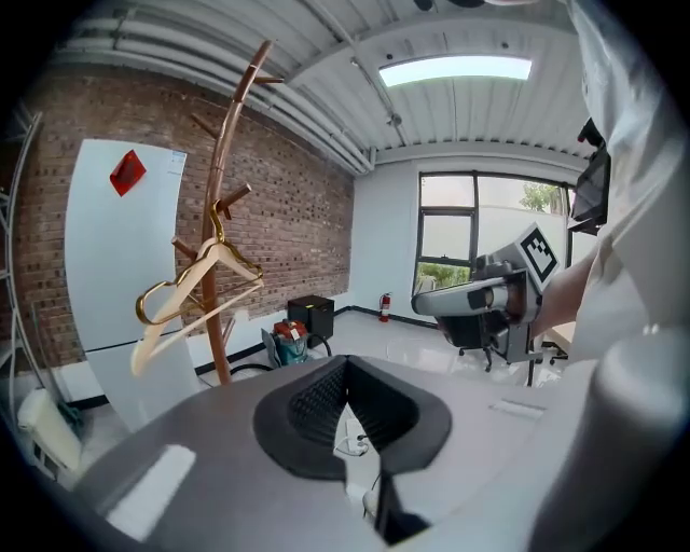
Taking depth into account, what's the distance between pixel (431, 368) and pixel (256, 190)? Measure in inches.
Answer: Close to 96 inches.
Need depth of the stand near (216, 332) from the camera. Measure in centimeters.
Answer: 30 centimeters from the camera.
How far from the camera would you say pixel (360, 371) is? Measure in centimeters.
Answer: I'd say 9 centimeters.
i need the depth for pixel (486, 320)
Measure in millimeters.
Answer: I'd estimate 156 millimeters.
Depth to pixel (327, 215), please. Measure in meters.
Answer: 2.28 meters or so.
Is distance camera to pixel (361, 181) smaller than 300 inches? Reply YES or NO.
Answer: YES
